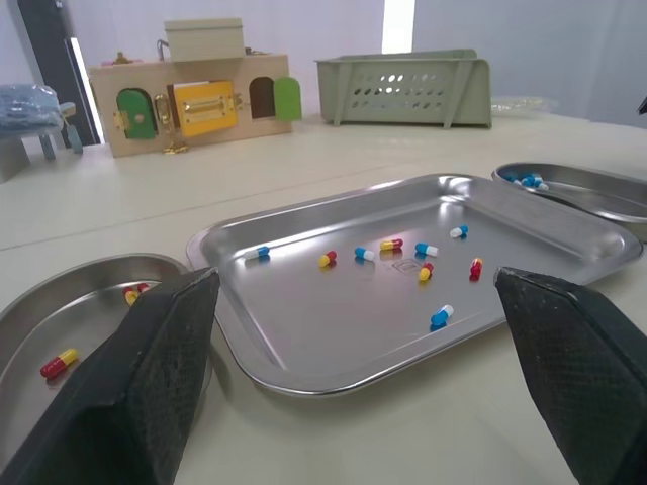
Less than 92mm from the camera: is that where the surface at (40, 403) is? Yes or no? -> No.
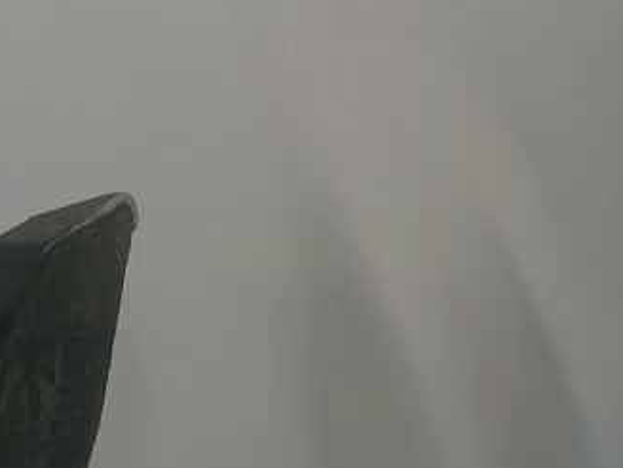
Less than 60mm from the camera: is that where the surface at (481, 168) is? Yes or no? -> No.
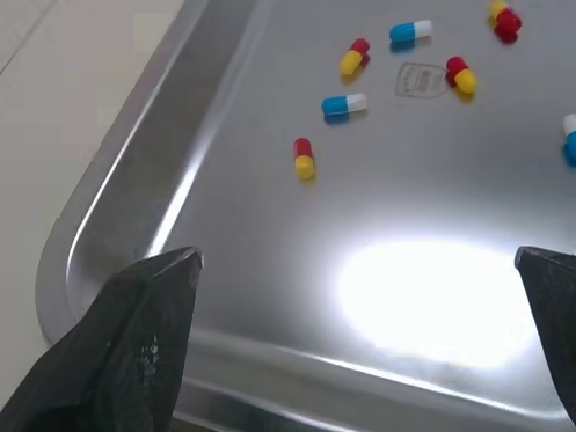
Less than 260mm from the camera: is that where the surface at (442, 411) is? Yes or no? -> Yes.
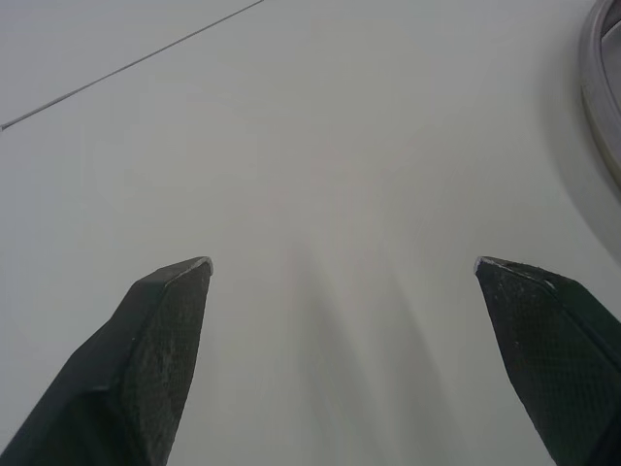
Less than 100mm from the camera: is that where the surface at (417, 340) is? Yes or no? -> No.
